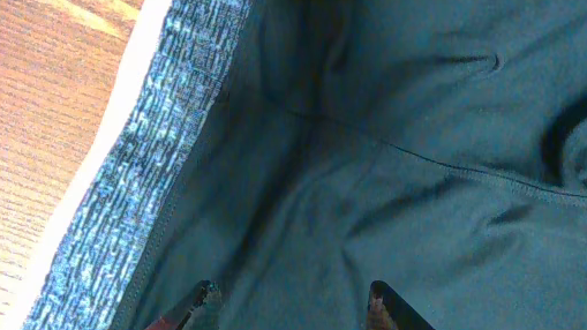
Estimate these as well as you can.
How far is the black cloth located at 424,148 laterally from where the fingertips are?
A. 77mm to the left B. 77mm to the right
B

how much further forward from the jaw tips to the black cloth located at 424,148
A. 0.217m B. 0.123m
B

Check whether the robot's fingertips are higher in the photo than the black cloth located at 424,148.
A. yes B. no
B

